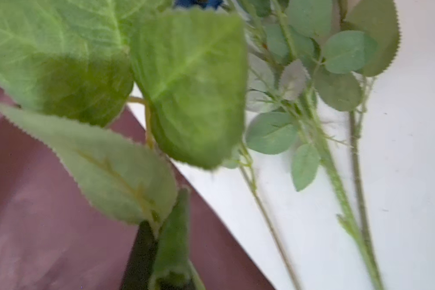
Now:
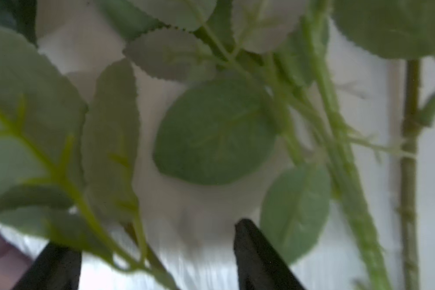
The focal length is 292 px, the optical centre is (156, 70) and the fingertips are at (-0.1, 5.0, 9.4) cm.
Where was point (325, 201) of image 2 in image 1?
[317, 162]
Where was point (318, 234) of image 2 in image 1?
[314, 176]
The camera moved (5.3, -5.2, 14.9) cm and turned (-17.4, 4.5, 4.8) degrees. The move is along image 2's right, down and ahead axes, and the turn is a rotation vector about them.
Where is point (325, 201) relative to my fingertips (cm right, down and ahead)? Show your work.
Match in image 1: (317, 162)
Lens distortion: small
Corrected for the turn = (317, 162) rotated by (17.4, -4.5, -4.8) degrees = (286, 57)
Shift in y = 57 - 201 = -144 px
Pixels from centre = 57 - 70 = -13 px
Depth = (focal length * move down - pixels from centre * move ahead) / shift = (292 * (-5.2) - (-13) * 14.9) / (-144) = (-1518.4 - (-193.7)) / (-144) = -1324.7 / (-144) = 9.2 cm
Right of the camera: about 5.3 cm
Down from the camera: about 3.9 cm
Offset = (right, down, depth) - fingertips = (5.3, 3.9, 9.2) - (-0.1, 5.0, 9.4) = (5.4, -1.1, -0.2) cm
If I closed now, would that point be between the fingertips? no
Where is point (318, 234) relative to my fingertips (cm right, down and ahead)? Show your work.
Match in image 1: (314, 176)
Lens distortion: small
Corrected for the turn = (314, 176) rotated by (17.4, -4.5, -4.8) degrees = (282, 70)
Shift in y = 70 - 234 = -164 px
Pixels from centre = 70 - 70 = 0 px
Depth = (focal length * move down - pixels from centre * move ahead) / shift = (292 * (-5.2) - 0 * 14.9) / (-164) = (-1518.4 - 0) / (-164) = -1518.4 / (-164) = 9.3 cm
Right of the camera: about 5.1 cm
Down from the camera: about 4.9 cm
Offset = (right, down, depth) - fingertips = (5.1, 4.9, 9.3) - (-0.1, 5.0, 9.4) = (5.2, -0.1, -0.1) cm
If I closed now, would that point be between the fingertips? no
